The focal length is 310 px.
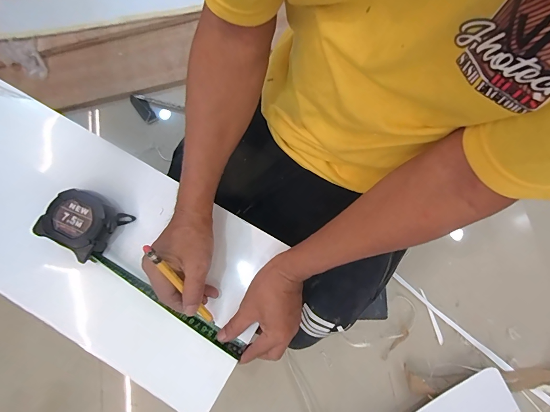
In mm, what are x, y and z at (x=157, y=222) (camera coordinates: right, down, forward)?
(-168, 23, 463)

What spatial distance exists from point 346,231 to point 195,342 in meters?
0.26

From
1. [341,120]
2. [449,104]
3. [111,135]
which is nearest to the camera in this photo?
[449,104]

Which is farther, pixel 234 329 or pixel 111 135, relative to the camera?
pixel 111 135

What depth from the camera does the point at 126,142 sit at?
0.79 m

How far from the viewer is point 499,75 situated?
0.606 feet

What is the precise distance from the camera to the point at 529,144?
19.9cm

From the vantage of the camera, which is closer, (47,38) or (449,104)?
(449,104)

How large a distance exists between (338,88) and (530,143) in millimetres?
174

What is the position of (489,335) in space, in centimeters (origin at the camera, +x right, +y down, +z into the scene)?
(46.8, 28.2, 64.9)

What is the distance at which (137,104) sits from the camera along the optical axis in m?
0.81

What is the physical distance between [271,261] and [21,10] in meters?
0.97

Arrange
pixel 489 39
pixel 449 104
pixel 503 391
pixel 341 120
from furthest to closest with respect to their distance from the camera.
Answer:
1. pixel 503 391
2. pixel 341 120
3. pixel 449 104
4. pixel 489 39

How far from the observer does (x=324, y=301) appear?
489mm

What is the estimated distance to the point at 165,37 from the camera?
2.713ft

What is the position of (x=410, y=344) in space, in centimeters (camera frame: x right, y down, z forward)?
(29.0, 29.6, 64.7)

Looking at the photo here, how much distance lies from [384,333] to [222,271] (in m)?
0.42

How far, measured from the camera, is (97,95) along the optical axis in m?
0.81

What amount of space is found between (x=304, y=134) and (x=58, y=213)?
337 mm

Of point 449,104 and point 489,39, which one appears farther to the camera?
point 449,104

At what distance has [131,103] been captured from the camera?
81.1 centimetres

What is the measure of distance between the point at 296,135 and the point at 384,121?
150 millimetres

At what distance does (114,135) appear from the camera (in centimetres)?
79.0
